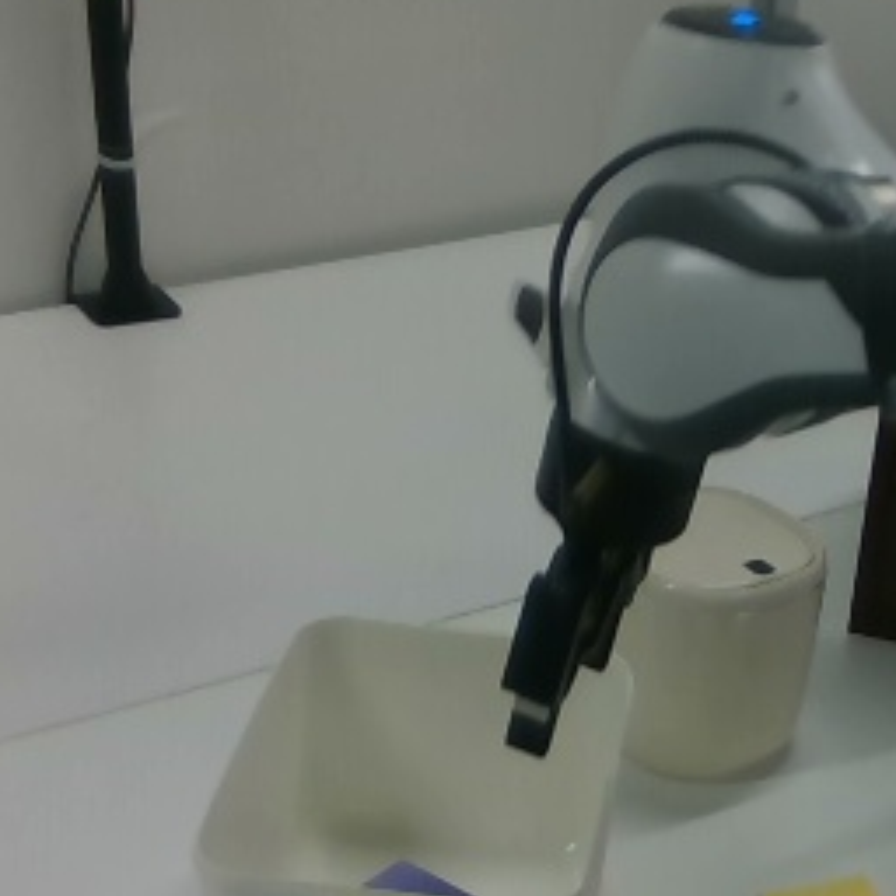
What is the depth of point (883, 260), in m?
0.73
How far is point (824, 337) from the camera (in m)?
0.75
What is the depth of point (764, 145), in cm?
85.8
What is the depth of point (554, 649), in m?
0.96
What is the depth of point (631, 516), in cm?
96.3
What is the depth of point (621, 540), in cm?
97.0
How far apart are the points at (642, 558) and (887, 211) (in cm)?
24.5
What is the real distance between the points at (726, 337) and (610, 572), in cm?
24.6
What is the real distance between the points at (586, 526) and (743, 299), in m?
0.23
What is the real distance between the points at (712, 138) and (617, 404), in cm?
13.1
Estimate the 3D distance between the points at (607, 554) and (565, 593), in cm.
3.7
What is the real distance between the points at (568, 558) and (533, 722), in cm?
8.3
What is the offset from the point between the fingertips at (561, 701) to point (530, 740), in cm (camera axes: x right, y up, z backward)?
-1.1, -1.9, 5.2
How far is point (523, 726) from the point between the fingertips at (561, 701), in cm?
5.8
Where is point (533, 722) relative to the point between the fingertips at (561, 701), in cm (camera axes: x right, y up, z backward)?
-0.9, -1.1, 5.8
